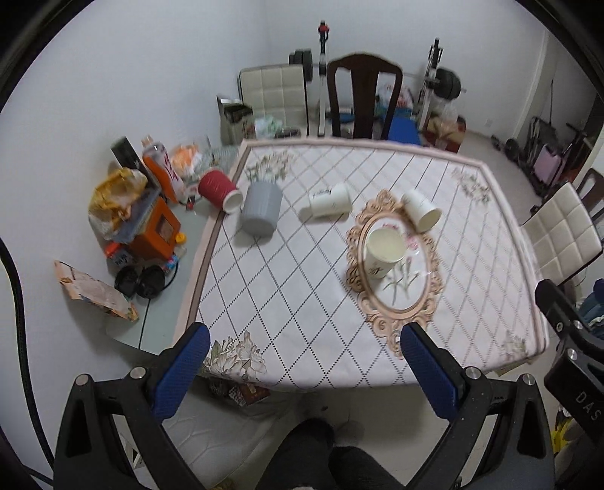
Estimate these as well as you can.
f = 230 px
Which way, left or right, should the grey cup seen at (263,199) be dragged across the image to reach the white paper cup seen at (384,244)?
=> Right.
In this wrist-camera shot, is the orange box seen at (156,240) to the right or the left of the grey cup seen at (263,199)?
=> Left.
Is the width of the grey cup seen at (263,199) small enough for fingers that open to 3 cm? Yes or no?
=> No.
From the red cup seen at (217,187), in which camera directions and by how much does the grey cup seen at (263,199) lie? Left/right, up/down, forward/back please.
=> Right 12 cm, then down 5 cm, then back 4 cm.
